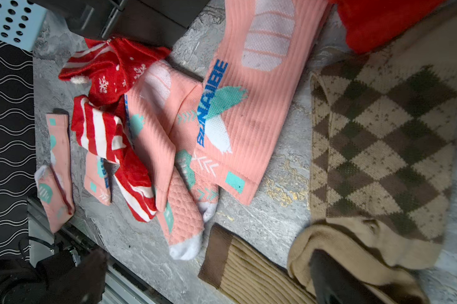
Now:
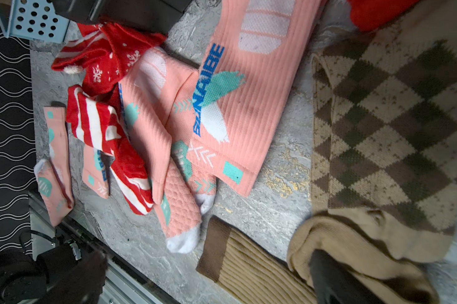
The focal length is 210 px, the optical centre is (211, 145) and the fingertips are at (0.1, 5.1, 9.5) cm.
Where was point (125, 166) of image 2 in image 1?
[130, 175]
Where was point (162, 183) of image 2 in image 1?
[165, 191]
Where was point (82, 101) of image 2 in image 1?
[88, 111]
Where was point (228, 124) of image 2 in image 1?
[231, 136]
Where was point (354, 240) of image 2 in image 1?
[350, 248]
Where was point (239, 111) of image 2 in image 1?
[241, 124]
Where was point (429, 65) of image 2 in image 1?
[417, 87]
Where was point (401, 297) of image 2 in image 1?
[395, 302]
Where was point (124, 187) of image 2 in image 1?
[127, 194]
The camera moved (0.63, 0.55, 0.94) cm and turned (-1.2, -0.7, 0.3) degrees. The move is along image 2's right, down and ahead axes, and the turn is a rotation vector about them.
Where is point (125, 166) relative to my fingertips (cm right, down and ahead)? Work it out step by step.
Match in image 1: (130, 175)
Lens distortion: small
Corrected for the turn = (130, 175) rotated by (1.2, 0.7, -0.3) degrees = (133, 171)
Shift in x = 133 - 125 = 8 px, too small to triangulate
Estimated depth ≈ 24.0 cm
Right of the camera = (x - centre x) · depth / focal length = (125 - 211) · 24.0 / 210 = -9.8 cm
Down from the camera = (y - centre y) · depth / focal length = (166 - 145) · 24.0 / 210 = 2.4 cm
From the fingertips = (right, down, depth) - fingertips = (-9.8, 2.4, 24.0) - (0.1, 5.1, 9.5) = (-9.9, -2.7, 14.5) cm
Would closing now pinch that exact spot? no
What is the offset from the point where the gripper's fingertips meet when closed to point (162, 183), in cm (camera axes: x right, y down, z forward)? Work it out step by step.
Match in image 1: (165, 191)
Lens distortion: small
Corrected for the turn = (165, 191) rotated by (1.2, 0.7, -0.3) degrees = (168, 187)
Shift in x = 168 - 162 = 6 px, too small to triangulate
Estimated depth ≈ 25.2 cm
Right of the camera ≈ -5.9 cm
Down from the camera ≈ 4.3 cm
From the fingertips = (right, down, depth) - fingertips = (-5.9, 4.3, 25.2) - (0.1, 5.1, 9.5) = (-6.0, -0.8, 15.7) cm
Would closing now pinch that exact spot? no
